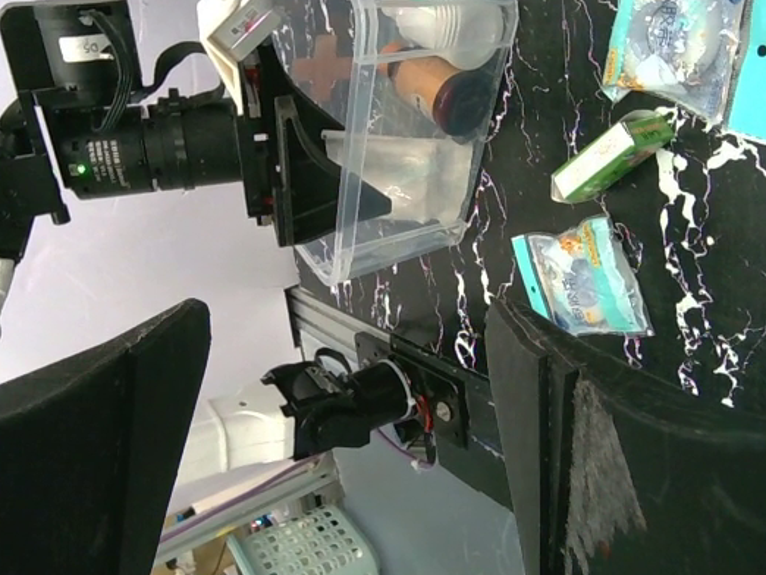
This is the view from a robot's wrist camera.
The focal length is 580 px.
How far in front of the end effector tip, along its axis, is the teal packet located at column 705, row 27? Roughly 15.5 cm ahead of the tips.
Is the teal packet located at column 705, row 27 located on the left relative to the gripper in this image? no
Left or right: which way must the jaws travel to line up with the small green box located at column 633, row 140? Right, judging by the image.
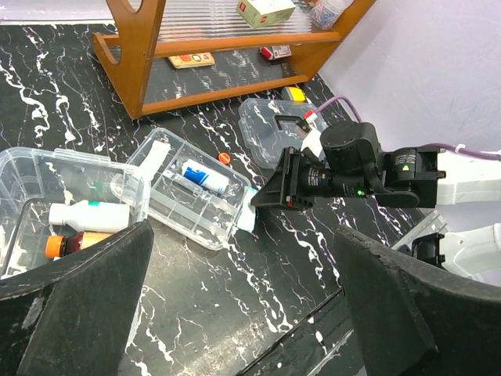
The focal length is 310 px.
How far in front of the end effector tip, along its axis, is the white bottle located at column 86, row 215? Roughly 15.6 cm ahead of the tips.
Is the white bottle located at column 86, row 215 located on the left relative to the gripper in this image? yes
